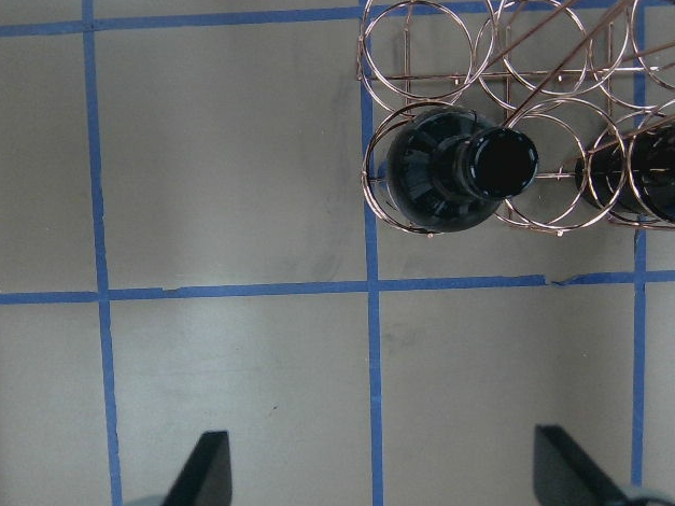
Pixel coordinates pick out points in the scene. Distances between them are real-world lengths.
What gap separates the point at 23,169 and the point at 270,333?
266 millimetres

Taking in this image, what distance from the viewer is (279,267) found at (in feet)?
1.470

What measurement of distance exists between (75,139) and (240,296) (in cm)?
20.2

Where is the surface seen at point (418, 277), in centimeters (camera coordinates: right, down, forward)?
(7.2, 2.2, 44.4)

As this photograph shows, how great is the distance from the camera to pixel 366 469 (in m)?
0.460

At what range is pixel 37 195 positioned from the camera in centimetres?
45.1

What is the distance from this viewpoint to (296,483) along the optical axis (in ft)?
1.519

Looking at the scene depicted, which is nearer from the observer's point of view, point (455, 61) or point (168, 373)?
point (455, 61)

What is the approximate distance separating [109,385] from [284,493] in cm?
19.1

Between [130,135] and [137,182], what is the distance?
0.042 metres

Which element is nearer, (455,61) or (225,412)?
(455,61)

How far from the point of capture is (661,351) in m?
0.441

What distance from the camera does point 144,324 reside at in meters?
0.456

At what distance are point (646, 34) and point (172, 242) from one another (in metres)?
0.452

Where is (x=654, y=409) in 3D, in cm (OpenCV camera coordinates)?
(28.7, 14.2, 44.5)

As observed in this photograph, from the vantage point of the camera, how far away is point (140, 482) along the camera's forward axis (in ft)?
1.536

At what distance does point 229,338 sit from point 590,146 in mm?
361

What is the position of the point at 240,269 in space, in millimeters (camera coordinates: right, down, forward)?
(-87, 15, 449)

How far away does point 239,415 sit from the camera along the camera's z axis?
18.10 inches

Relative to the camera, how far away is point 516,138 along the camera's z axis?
0.183 meters
